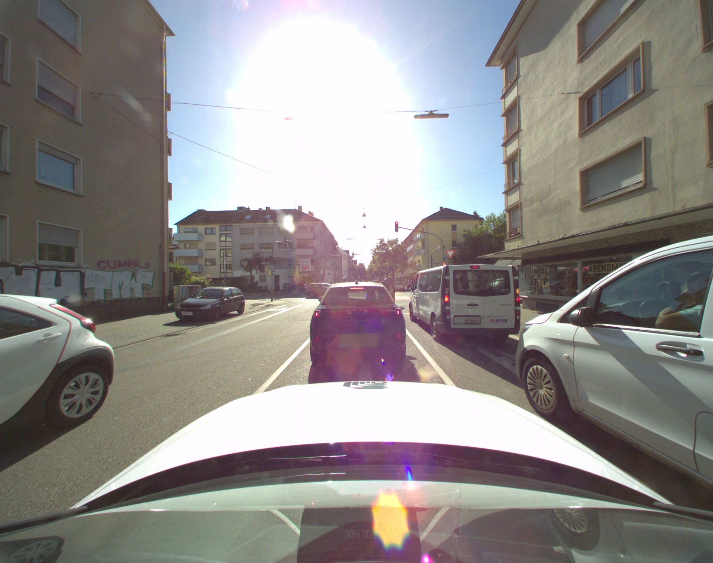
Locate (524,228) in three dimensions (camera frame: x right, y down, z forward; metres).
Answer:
(8.34, -2.63, 13.64)

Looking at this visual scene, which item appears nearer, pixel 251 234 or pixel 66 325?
pixel 66 325

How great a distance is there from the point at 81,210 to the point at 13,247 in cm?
261

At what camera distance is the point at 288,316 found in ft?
40.5

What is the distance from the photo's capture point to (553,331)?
113 inches

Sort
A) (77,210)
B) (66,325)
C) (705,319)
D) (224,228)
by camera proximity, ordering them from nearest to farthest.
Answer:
(705,319) < (66,325) < (77,210) < (224,228)

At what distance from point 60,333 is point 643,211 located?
1288 centimetres

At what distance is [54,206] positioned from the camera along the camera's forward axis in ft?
30.9

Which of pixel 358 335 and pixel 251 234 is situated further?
pixel 251 234

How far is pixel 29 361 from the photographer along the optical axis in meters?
2.59

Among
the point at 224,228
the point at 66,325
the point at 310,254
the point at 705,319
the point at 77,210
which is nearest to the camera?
the point at 705,319

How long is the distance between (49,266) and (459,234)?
4745 centimetres

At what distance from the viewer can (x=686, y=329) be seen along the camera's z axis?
1.73 meters

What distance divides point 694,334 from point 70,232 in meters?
15.6

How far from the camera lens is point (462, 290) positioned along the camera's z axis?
636cm

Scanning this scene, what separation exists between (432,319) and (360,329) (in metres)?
3.23

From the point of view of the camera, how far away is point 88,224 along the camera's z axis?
34.8 feet

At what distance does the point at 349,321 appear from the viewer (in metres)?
4.60

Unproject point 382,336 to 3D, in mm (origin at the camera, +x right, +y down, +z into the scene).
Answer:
(362, 966, 4615)

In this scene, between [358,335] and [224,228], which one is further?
[224,228]

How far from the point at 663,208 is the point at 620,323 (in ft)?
27.2

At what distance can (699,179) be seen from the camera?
6.52 meters

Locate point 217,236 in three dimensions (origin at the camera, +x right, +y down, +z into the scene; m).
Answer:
(-25.67, -7.75, 47.69)
